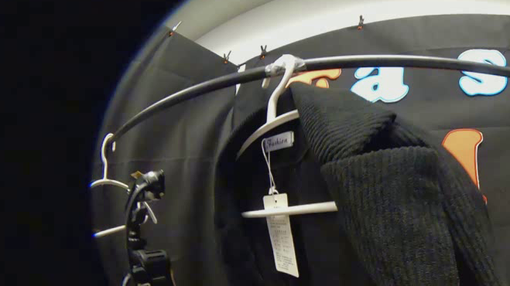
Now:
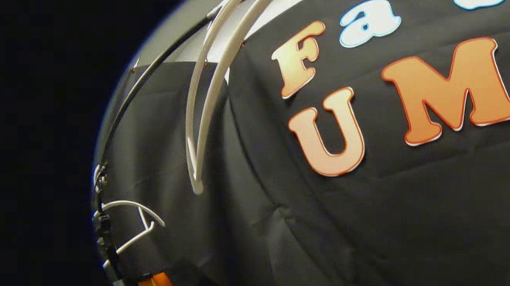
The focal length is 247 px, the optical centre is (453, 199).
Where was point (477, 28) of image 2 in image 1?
[471, 117]
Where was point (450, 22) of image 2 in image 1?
[450, 105]
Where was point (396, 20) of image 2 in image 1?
[404, 89]
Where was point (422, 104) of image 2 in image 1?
hidden
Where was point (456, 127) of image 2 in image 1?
hidden
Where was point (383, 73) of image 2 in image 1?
hidden
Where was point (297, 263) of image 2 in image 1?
out of view
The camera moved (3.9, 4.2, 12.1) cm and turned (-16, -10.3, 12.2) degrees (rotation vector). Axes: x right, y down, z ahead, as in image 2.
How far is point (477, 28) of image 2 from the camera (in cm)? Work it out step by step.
Same point in image 1: (471, 117)
Lens distortion: too large to triangulate
Estimated depth ≈ 62.5 cm
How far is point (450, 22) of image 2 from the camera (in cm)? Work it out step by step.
Same point in image 1: (450, 105)
Lens distortion: too large to triangulate
Estimated depth ≈ 62.7 cm
